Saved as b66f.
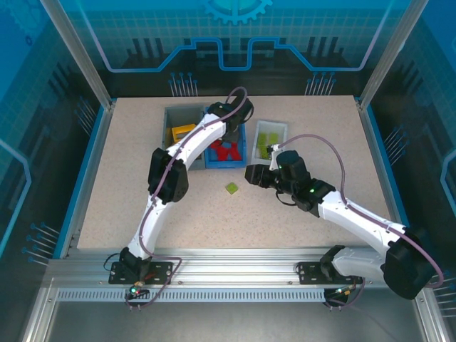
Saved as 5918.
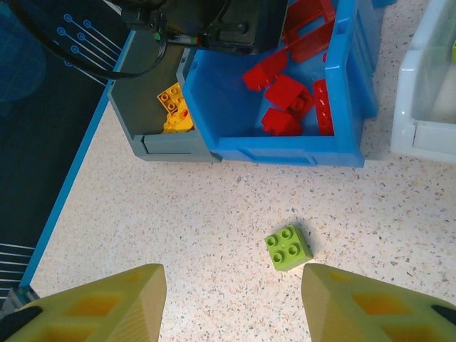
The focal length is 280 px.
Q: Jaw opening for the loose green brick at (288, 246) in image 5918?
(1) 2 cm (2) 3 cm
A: (2) 3 cm
